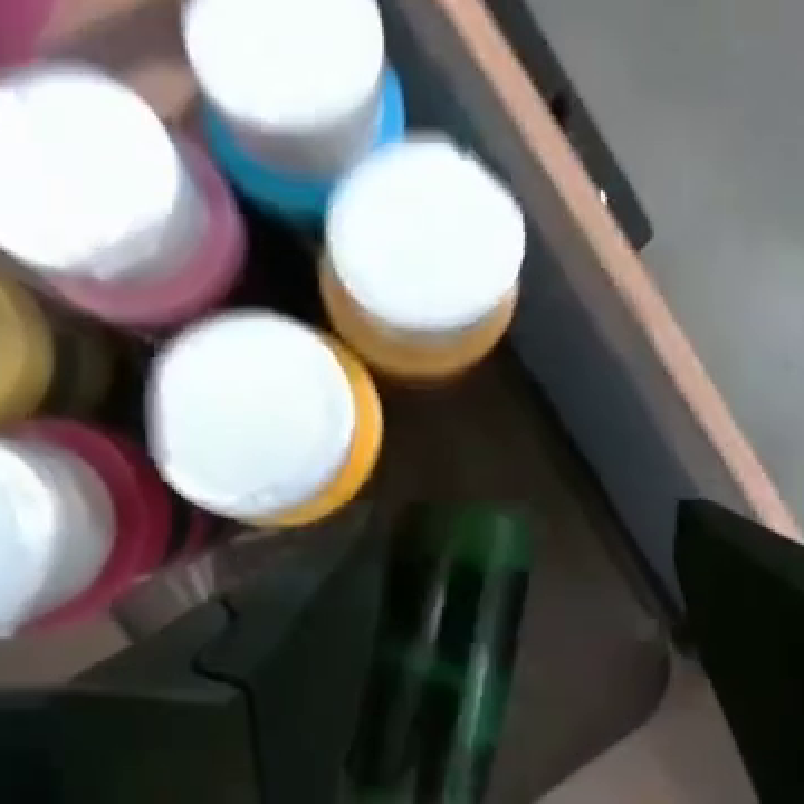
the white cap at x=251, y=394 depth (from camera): 0.10 m
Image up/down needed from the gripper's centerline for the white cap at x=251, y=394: up
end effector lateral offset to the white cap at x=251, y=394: left by 0.04 m
